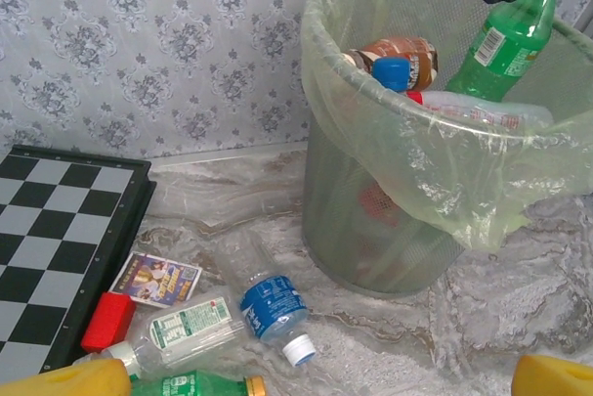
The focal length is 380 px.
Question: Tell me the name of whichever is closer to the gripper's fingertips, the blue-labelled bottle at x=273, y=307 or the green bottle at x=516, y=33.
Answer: the blue-labelled bottle

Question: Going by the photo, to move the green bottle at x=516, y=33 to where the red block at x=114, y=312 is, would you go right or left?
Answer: left

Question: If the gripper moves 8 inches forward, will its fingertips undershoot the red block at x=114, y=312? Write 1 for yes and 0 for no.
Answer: 1

